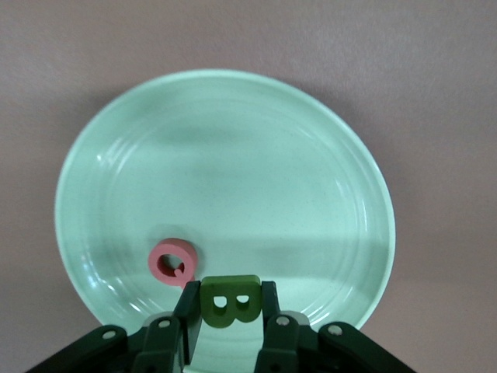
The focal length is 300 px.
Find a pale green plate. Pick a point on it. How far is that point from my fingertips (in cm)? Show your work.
Where the fingertips would meet: pixel (230, 297), depth ≈ 16.4 cm
Pale green plate: pixel (228, 162), depth ≈ 18.1 cm
Ahead = object depth - fingertip depth = 18.1 - 16.4 = 1.7 cm
Right of the fingertips ≈ -0.2 cm
Down from the fingertips ≈ -7.5 cm
Straight-line distance = sqrt(ahead^2 + right^2 + down^2) = sqrt(1.7^2 + (-0.2)^2 + (-7.5)^2) = 7.7 cm
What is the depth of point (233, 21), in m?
0.16
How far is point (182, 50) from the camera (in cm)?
16.7
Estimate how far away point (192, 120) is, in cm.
17.4
